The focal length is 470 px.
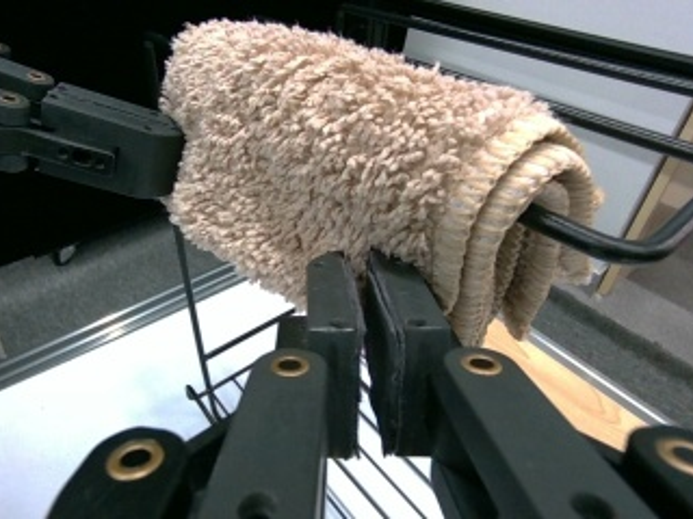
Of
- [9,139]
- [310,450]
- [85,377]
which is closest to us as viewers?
[310,450]

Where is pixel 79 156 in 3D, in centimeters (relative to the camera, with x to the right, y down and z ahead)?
(-7.9, -3.0, 13.4)

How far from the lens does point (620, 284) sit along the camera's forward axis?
56.13 inches

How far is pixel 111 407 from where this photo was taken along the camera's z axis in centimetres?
34.3

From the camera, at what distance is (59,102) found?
0.423ft

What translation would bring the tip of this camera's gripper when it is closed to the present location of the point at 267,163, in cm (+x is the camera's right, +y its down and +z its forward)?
(-2.1, -3.0, 0.3)

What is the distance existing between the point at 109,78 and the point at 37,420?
101.4cm

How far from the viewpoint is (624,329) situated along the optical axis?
128.6 centimetres

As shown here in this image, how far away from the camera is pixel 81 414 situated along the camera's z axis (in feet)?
1.106

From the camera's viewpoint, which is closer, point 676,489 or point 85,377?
point 676,489

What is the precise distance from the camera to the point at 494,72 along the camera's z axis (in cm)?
134.3

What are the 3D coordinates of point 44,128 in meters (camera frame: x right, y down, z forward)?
(-0.087, -0.038, 0.130)

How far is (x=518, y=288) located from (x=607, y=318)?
4.526 feet

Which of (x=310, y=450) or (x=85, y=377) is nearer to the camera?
(x=310, y=450)

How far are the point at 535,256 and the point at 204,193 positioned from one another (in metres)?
0.092

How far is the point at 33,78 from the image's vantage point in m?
0.134

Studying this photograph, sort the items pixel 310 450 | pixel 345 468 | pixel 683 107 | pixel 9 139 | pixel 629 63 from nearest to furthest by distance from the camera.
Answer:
pixel 310 450
pixel 9 139
pixel 345 468
pixel 629 63
pixel 683 107

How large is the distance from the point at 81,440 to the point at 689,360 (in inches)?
54.31

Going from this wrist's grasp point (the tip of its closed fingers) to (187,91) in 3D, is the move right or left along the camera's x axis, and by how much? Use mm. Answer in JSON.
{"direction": "left", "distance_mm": 49}

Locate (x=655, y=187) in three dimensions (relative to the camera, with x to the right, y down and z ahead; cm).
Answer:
(73.7, -17.4, 117.2)

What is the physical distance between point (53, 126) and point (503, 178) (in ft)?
0.404

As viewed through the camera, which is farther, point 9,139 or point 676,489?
point 9,139

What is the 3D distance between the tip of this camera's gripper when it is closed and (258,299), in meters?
0.340

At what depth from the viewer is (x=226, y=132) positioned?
0.131 meters

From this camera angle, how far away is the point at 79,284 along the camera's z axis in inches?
52.01

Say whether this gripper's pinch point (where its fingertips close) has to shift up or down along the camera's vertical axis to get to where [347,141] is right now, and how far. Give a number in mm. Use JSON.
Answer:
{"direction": "up", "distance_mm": 31}

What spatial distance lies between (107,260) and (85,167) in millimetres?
1441
